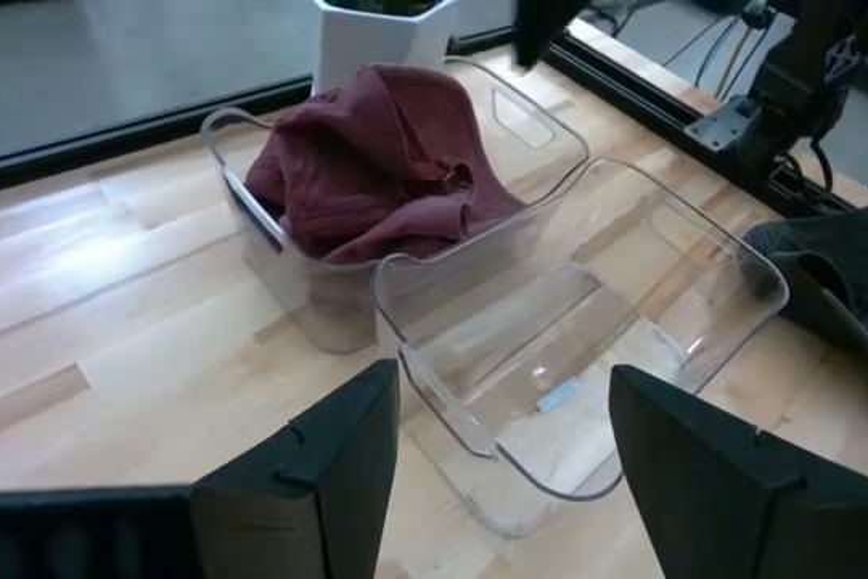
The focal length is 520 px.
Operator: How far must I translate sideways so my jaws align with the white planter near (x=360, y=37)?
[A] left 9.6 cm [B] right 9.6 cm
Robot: A
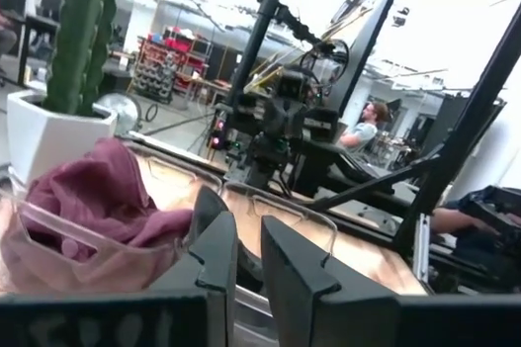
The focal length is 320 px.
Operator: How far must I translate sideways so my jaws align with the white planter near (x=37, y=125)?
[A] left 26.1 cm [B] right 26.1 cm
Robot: A
